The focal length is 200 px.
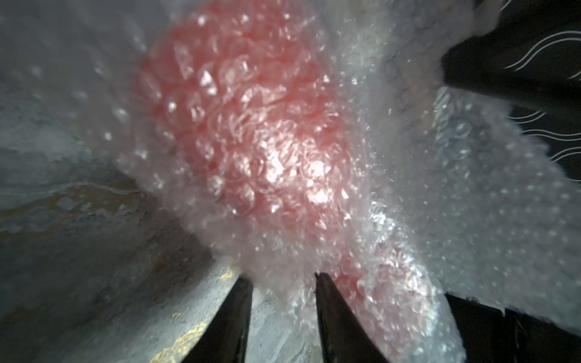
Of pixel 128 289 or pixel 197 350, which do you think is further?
pixel 128 289

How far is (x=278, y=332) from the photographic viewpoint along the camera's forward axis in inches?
5.58

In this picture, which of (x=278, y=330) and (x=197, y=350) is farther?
(x=278, y=330)

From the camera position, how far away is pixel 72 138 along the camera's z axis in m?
0.093

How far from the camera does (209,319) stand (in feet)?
0.387

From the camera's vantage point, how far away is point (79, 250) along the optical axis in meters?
0.091

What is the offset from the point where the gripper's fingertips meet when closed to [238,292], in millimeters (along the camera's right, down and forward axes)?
(-19, -7, -14)

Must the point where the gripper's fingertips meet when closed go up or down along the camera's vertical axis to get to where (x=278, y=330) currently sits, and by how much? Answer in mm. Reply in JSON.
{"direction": "down", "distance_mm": 52}

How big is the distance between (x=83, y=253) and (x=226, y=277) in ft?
0.226

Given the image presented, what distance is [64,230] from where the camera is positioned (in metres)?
0.089

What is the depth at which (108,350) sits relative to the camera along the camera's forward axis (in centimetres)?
9.3

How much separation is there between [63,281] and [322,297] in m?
0.110

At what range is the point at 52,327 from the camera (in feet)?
0.276

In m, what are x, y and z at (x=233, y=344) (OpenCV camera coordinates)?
(-0.018, 0.053, 0.067)

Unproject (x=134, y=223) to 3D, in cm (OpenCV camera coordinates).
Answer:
(-7.7, 2.3, 10.3)

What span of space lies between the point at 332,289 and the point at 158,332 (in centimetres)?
9.3

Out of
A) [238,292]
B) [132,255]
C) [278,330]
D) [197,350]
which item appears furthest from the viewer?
[278,330]

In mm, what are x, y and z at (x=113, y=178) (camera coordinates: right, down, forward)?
(-85, 2, 100)

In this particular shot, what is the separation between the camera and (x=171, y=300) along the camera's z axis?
108 millimetres

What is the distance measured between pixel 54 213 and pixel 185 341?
0.281 ft

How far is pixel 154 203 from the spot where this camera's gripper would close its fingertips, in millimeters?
81

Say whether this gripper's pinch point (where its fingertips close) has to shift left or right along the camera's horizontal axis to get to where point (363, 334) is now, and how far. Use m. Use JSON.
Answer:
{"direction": "right", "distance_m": 0.023}

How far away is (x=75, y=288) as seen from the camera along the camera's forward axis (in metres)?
0.089

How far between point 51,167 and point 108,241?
0.125 feet

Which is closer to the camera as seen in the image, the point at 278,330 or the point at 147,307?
the point at 147,307

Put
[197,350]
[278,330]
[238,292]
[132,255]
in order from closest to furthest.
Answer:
[197,350] < [238,292] < [132,255] < [278,330]
